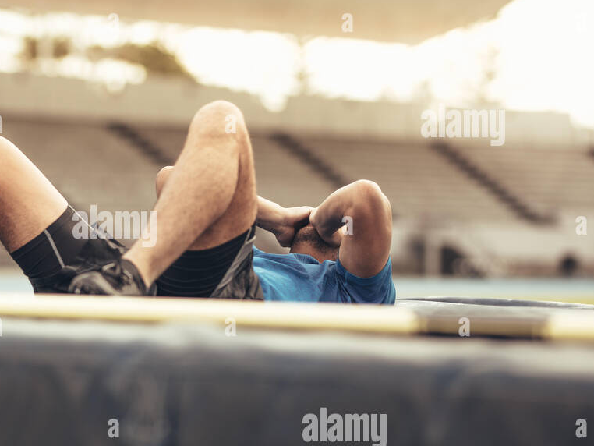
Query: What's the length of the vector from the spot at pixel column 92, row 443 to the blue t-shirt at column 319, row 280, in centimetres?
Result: 127
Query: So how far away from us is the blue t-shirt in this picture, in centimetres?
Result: 318
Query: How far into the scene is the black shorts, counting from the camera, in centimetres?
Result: 298
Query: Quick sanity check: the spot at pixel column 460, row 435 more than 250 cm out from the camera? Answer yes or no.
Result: no
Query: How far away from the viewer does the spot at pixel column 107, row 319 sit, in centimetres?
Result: 216
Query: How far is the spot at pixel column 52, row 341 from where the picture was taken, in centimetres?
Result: 210
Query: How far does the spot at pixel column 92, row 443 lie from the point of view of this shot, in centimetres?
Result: 206
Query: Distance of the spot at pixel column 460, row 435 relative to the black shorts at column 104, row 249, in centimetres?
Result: 123
